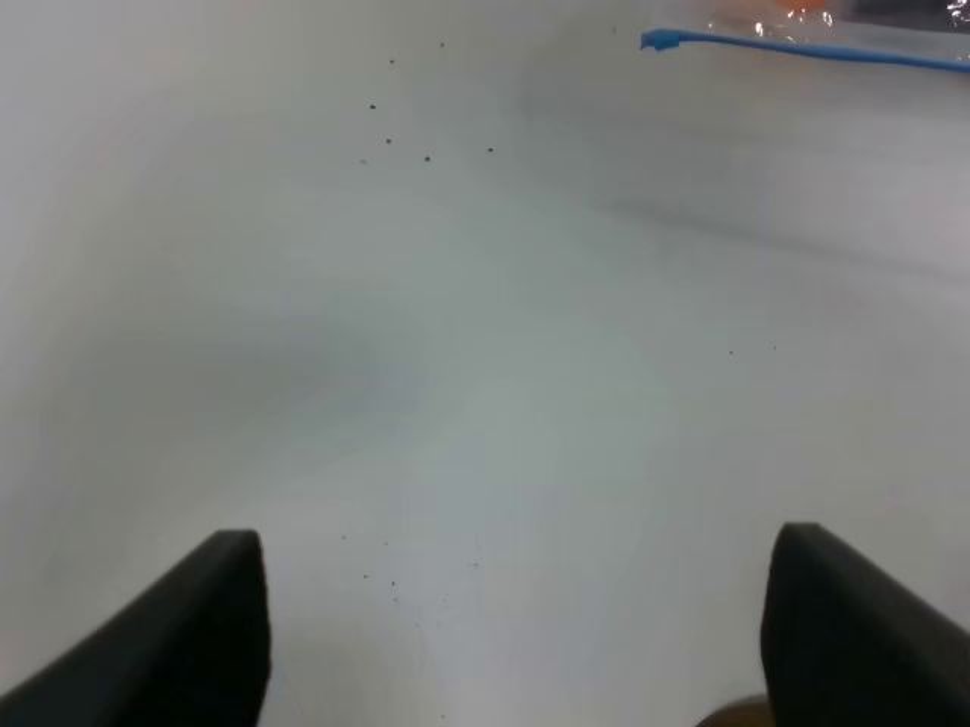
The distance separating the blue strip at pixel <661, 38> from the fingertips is 448 millimetres.
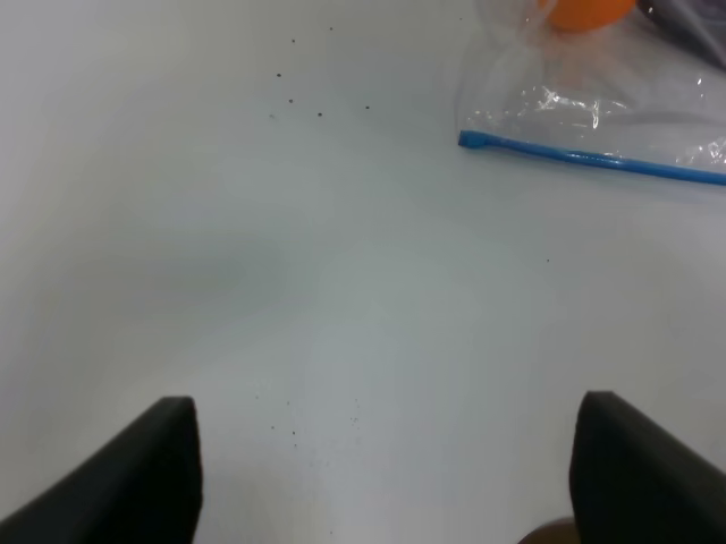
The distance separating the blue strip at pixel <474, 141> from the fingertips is 364 millimetres.
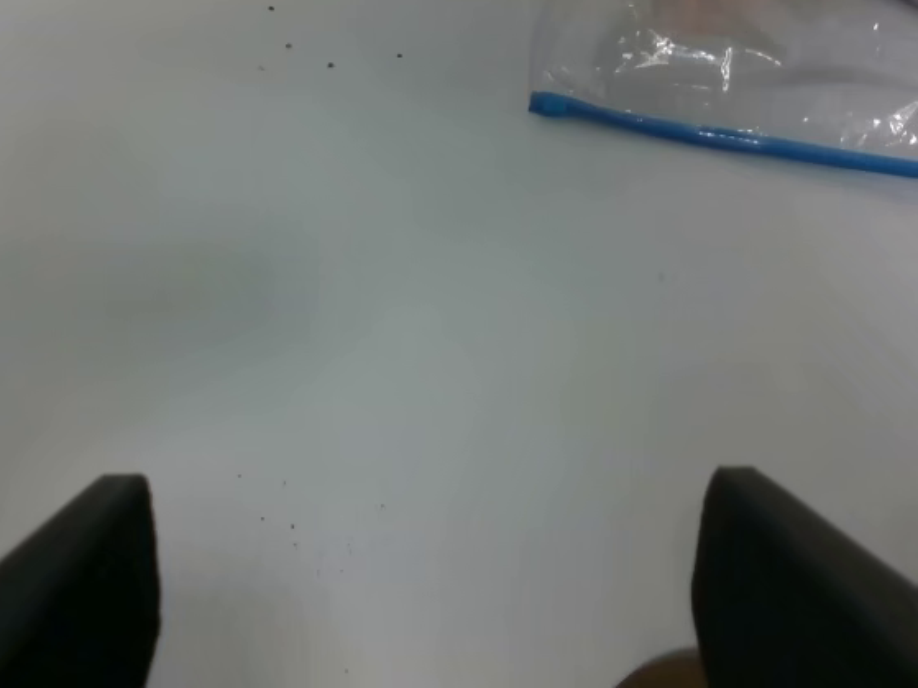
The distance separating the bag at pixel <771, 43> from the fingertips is 434 millimetres.
